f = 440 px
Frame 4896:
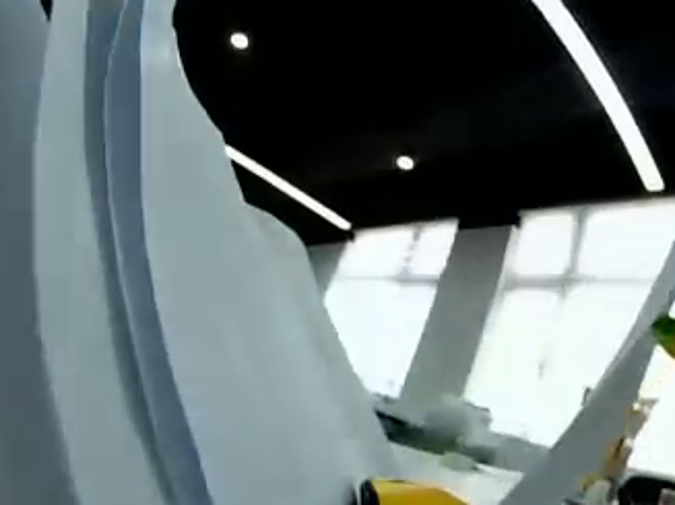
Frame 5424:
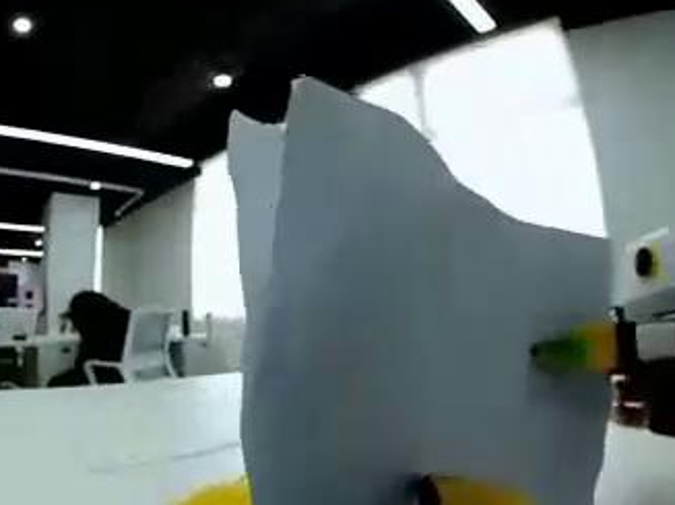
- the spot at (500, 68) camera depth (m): 2.6
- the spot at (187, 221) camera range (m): 5.0
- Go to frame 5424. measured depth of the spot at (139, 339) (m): 2.5
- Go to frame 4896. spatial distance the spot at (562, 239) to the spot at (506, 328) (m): 0.8
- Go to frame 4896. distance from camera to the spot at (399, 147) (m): 3.6
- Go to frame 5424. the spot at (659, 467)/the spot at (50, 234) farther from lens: spot at (50, 234)
